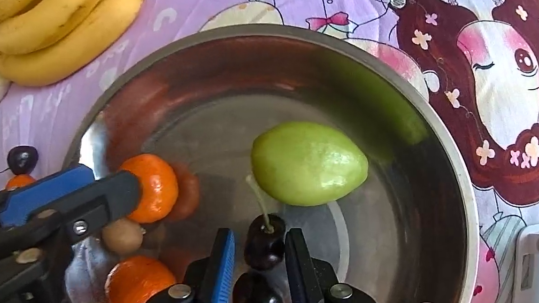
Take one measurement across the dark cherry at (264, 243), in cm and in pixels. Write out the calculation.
True span ~ 2.6 cm
Edges: (261, 271), (268, 215)
Span in the image = sqrt((268 - 261)**2 + (271 - 215)**2) = 56 px
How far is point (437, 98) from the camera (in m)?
0.138
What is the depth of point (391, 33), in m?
0.150
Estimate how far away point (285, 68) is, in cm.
14.7
